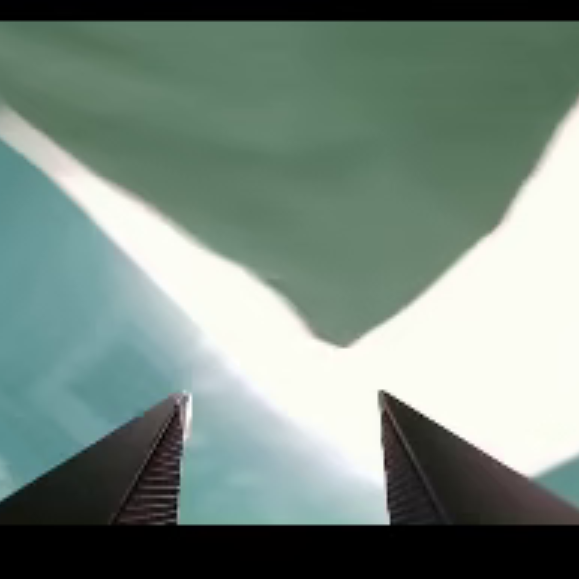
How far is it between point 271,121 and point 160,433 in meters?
0.229

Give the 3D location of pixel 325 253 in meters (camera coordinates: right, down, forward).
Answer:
(0.019, -0.019, 0.362)

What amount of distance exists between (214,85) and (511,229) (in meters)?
0.162

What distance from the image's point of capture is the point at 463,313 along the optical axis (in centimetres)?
36.6

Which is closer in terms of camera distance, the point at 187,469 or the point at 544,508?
the point at 544,508

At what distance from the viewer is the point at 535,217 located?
34.6 centimetres

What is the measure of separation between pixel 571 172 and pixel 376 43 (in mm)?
110

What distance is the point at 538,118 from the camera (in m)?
0.331

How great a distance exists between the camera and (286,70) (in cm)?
33.3

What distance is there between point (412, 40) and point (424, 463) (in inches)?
9.74

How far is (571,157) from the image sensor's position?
0.335 meters

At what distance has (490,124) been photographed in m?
0.334

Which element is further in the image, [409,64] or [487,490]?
[409,64]

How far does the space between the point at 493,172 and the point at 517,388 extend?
117 millimetres

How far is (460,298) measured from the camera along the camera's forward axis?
364mm

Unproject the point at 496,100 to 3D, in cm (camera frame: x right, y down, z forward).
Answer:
(9.6, -8.8, 33.0)

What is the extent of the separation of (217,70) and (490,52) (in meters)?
0.127

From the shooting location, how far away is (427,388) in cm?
38.3

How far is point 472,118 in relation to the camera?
0.334m

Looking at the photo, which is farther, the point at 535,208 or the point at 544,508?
the point at 535,208

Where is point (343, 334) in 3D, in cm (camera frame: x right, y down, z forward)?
(2.9, 2.5, 37.7)
